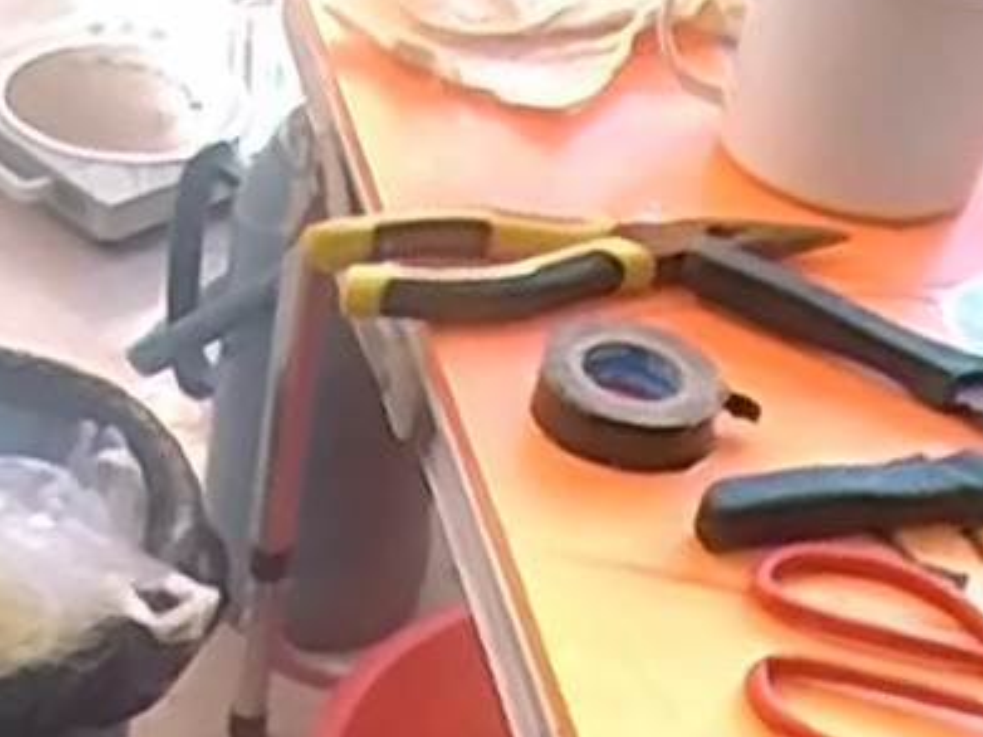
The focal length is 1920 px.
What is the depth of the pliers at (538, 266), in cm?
63.6
